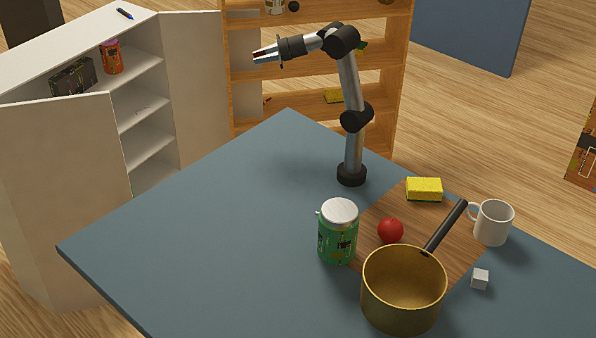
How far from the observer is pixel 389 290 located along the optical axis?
1.27 m

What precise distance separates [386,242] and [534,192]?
5.433 feet

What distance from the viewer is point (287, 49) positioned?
1.50 metres

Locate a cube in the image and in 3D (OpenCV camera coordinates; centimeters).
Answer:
[479, 279], at (38.9, 23.6, 126.2)

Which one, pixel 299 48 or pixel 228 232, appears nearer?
pixel 228 232

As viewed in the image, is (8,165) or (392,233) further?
(8,165)

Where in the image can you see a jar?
(337, 231)

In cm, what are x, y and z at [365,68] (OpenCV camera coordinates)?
(26.2, -39.1, 230.1)

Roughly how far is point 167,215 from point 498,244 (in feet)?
2.60

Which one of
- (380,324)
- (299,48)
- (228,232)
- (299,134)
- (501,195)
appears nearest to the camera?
(380,324)

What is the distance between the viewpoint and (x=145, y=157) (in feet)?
7.65

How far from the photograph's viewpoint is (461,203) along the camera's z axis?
130.7cm

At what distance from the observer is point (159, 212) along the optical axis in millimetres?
1451

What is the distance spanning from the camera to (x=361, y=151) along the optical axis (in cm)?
148.1

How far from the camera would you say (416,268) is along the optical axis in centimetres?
127.6

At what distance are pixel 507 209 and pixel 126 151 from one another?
1.54m

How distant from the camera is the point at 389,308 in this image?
1.13 metres

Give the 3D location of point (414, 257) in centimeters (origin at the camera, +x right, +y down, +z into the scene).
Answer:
(24.9, 18.9, 126.1)

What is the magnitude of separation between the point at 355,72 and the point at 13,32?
2410 millimetres
